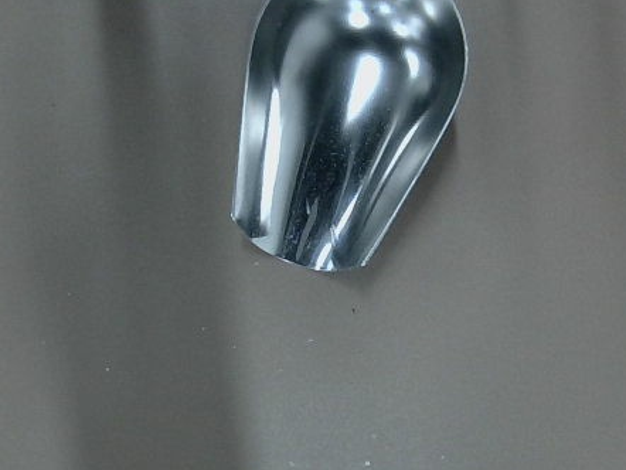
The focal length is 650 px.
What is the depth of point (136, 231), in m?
0.335
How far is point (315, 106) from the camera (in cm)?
30.2
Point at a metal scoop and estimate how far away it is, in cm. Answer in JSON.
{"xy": [354, 77], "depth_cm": 29.8}
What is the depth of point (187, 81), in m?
0.332
